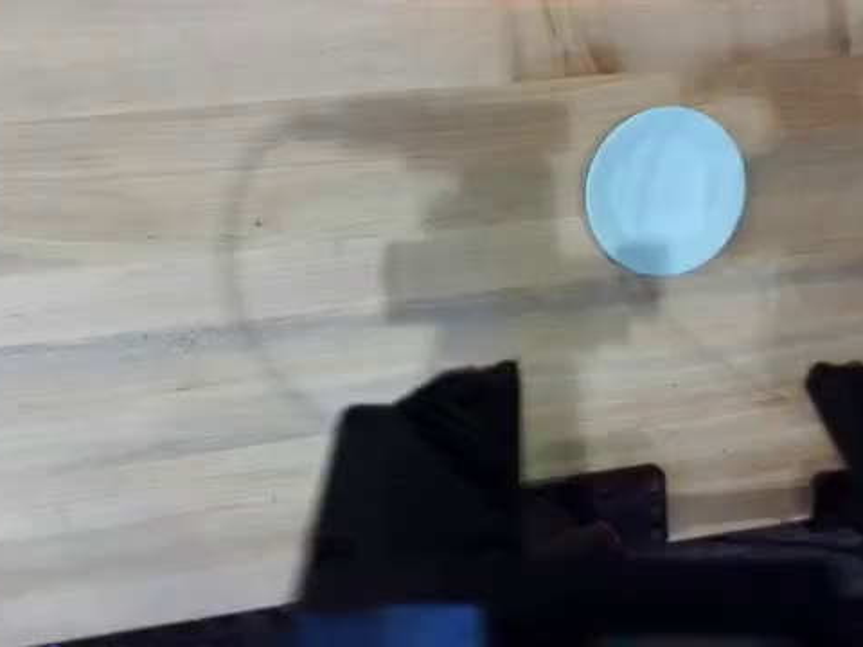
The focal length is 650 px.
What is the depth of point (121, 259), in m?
0.427
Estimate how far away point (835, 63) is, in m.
0.457
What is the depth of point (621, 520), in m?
0.506
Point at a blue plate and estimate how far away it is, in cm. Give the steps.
Pixel: (666, 189)
Opposite edges: (664, 106), (664, 275)
Apparent span = 275 - 106 = 169 px
Real span ≈ 11.5 cm
Depth = focal length * real span / apparent span = 650 * 11.5 / 169 = 44.2 cm
